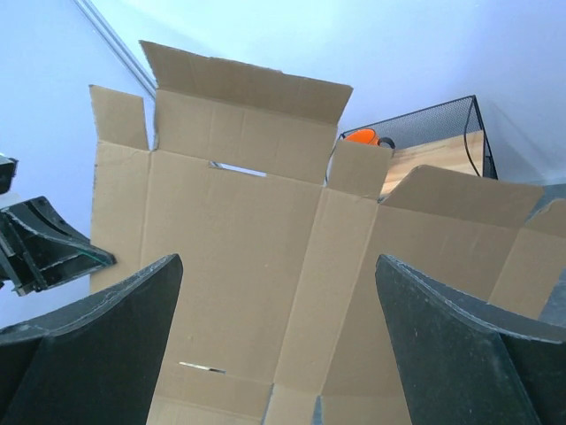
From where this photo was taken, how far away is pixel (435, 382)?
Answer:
Approx. 9.2 centimeters.
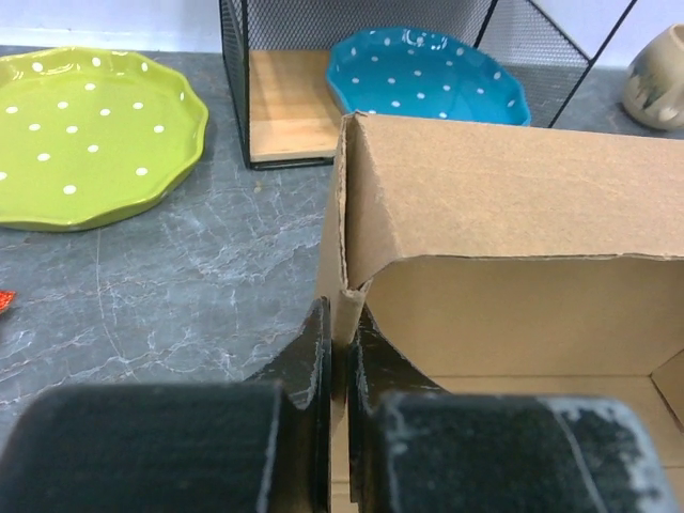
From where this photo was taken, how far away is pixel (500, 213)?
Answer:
Approx. 10.1 centimeters.
